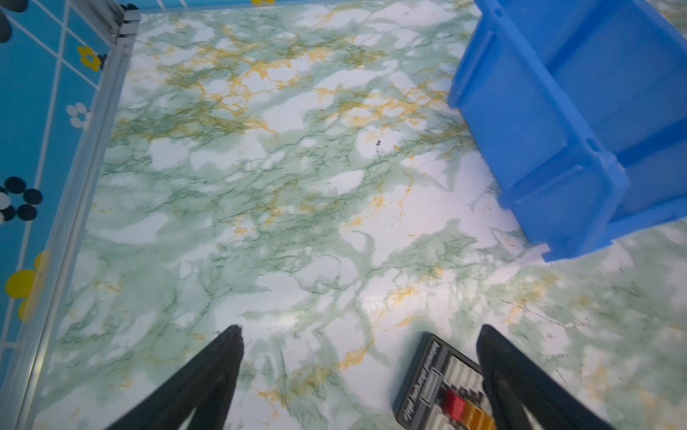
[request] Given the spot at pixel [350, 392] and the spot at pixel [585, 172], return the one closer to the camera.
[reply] The spot at pixel [585, 172]
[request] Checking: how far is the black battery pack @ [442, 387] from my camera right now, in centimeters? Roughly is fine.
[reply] 20 cm
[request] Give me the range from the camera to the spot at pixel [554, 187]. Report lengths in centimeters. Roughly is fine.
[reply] 21 cm
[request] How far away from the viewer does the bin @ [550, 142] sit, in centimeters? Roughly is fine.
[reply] 20 cm
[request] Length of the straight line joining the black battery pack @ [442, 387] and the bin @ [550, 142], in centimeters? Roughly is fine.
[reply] 21 cm
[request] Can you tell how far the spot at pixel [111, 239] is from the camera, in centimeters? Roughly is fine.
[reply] 25 cm
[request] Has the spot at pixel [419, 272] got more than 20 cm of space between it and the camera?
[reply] Yes
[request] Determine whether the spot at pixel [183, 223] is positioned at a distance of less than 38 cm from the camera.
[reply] Yes
